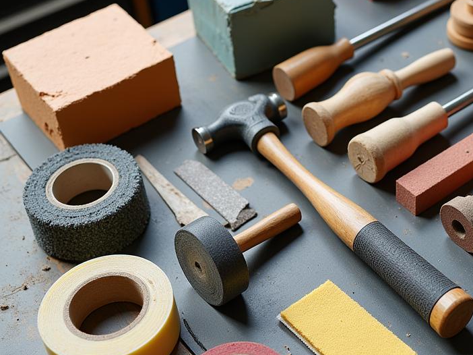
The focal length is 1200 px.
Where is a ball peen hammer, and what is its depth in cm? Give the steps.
Position in the image: (345, 216)
Opposite edges: (225, 110), (465, 324)
Size in pixels = √((465 − 225)² + (324 − 110)²) = 322 px
Physical size ≈ 25.7 cm
Distance from the camera = focal length × physical size ÷ size in pixels = 1200 × 25.7 ÷ 322 = 95.8 cm
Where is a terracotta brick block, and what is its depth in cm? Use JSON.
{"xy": [460, 164], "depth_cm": 101.1}
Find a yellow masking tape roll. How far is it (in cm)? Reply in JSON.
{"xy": [115, 345], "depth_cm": 87.9}
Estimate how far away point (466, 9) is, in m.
1.15
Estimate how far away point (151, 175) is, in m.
1.03
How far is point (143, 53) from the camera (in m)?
1.06
